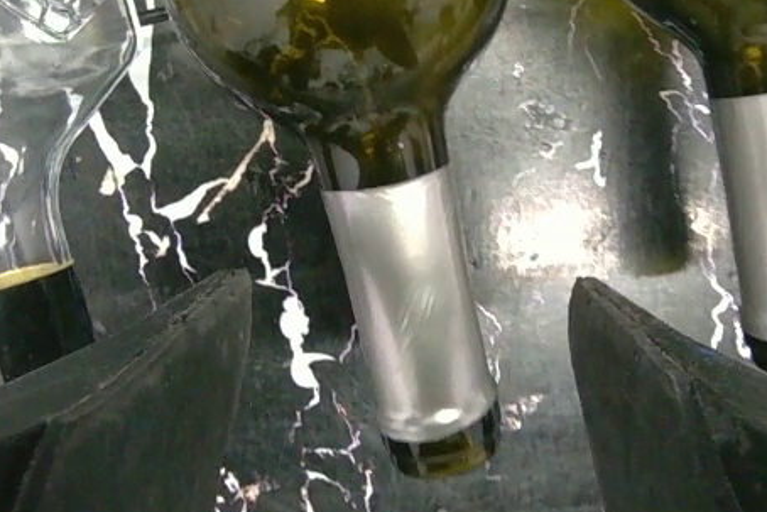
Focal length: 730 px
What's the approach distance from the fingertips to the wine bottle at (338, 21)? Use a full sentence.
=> The approach depth from the fingertips to the wine bottle at (338, 21) is about 0.029 metres.
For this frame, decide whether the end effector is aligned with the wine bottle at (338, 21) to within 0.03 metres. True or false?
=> false
